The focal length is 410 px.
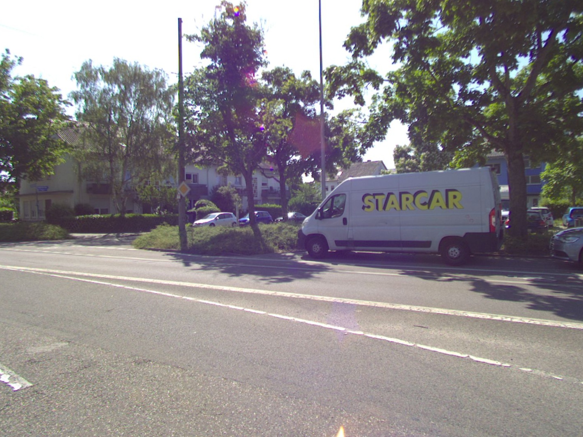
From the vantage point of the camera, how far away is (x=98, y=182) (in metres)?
29.2

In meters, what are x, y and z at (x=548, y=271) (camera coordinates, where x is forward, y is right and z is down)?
(9.83, 6.00, 1.21)

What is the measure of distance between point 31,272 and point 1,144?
1836cm

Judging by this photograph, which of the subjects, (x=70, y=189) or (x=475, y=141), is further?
(x=70, y=189)

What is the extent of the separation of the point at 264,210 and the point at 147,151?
17.6 meters

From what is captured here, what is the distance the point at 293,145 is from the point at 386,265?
1462 centimetres

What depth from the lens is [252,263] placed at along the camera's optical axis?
12.4m

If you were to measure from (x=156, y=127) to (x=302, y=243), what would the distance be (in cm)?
2316

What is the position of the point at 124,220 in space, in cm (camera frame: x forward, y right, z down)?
(3058, -1268, 16)

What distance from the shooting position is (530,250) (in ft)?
39.5

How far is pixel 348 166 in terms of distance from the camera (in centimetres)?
2690

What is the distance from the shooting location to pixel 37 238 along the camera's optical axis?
24707mm

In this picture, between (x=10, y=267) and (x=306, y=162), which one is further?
(x=306, y=162)

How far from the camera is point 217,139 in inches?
673

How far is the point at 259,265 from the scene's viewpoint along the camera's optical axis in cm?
1174

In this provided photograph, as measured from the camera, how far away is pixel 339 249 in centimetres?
1241

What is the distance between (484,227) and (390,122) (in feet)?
20.5

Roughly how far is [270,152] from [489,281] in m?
19.1

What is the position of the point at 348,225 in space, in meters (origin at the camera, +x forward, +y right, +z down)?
(12.14, 1.67, 0.21)

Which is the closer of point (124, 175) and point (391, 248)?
point (391, 248)

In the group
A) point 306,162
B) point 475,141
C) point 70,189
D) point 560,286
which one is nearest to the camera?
point 560,286

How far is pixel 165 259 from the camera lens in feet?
45.4

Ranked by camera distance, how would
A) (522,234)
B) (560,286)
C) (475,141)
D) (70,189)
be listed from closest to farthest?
1. (560,286)
2. (522,234)
3. (475,141)
4. (70,189)
